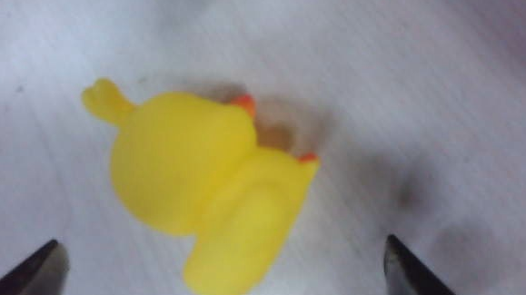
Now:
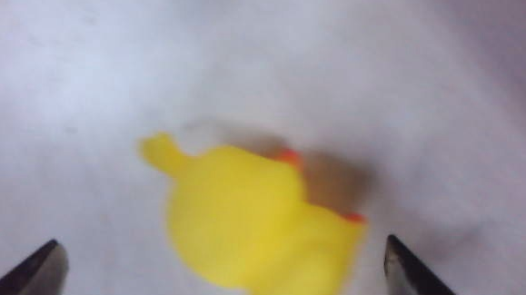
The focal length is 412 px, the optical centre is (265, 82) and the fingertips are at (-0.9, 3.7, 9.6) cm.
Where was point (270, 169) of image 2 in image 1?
[216, 111]
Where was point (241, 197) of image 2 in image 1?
[184, 140]
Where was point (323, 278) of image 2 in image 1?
[273, 220]
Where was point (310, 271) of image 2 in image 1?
[257, 213]
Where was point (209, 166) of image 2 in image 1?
[153, 111]
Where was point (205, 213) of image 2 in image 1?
[147, 159]
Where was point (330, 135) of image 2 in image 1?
[291, 84]
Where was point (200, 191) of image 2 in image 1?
[142, 136]
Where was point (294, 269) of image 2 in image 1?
[241, 211]
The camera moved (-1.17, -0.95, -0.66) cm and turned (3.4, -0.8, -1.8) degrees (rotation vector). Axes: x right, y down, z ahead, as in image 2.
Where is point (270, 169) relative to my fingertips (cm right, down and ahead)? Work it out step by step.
In image 1: (216, 111)
Lens distortion: small
Without the rotation = (216, 111) rotated by (-3.4, 0.8, 1.8) degrees = (220, 134)
Shift in x = 220 − 270 = -50 px
Pixels from centre = 220 − 265 = -45 px
Depth = (focal length × move right − pixels from centre × move ahead) ÷ shift = (412 × (-1.17) − (-45) × (-0.66)) ÷ (-50) = (-482.04 − 29.7) ÷ (-50) = -511.74 ÷ (-50) = 10.2 cm
Right of the camera = (x − centre x) × depth ÷ focal length = (270 − 265) × 10.2 ÷ 412 = 0.1 cm
Down from the camera = (y − centre y) × depth ÷ focal length = (169 − 82) × 10.2 ÷ 412 = 2.2 cm
Offset = (right, down, depth) − fingertips = (0.1, 2.2, 10.2) − (-0.9, 3.7, 9.6) = (1.0, -1.5, 0.6) cm
Would closing now pinch that exact spot? maybe
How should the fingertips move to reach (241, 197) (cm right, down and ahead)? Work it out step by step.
In image 1: (184, 140)
Lens distortion: small
Without the rotation = (184, 140) rotated by (-3.4, 0.8, 1.8) degrees = (187, 162)
Shift in x = 187 − 241 = -54 px
Pixels from centre = 187 − 265 = -78 px
Depth = (focal length × move right − pixels from centre × move ahead) ÷ shift = (412 × (-1.17) − (-78) × (-0.66)) ÷ (-54) = (-482.04 − 51.48) ÷ (-54) = -533.52 ÷ (-54) = 9.9 cm
Right of the camera = (x − centre x) × depth ÷ focal length = (241 − 265) × 9.9 ÷ 412 = -0.6 cm
Down from the camera = (y − centre y) × depth ÷ focal length = (197 − 82) × 9.9 ÷ 412 = 2.8 cm
Offset = (right, down, depth) − fingertips = (-0.6, 2.8, 9.9) − (-0.9, 3.7, 9.6) = (0.3, -0.9, 0.3) cm
Would closing now pinch that exact spot? maybe
